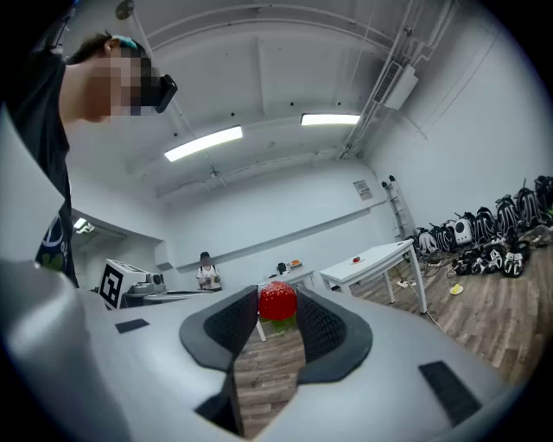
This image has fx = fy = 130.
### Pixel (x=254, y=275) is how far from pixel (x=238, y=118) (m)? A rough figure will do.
Best guess: 2.96 m.

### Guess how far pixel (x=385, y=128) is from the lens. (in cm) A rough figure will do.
222 cm from the camera.

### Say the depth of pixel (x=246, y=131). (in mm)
Maybe 1988 mm.

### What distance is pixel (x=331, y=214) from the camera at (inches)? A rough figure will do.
It's about 111 in away.

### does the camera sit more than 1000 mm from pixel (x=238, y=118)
yes

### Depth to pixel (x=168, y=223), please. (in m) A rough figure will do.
Looks like 2.67 m.

